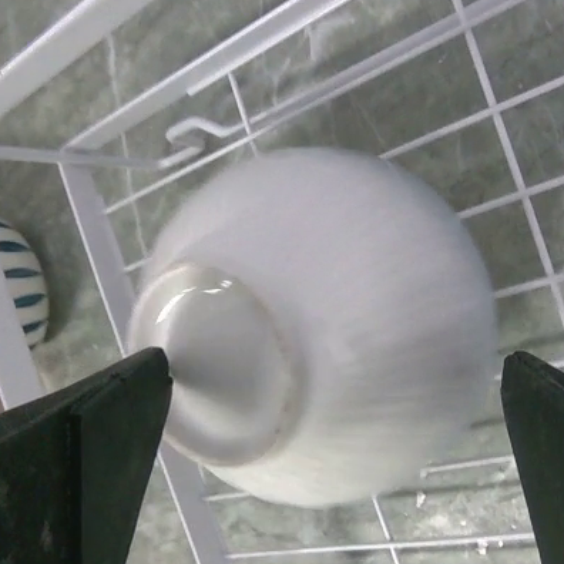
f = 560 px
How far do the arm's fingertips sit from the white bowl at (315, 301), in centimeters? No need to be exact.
2 cm

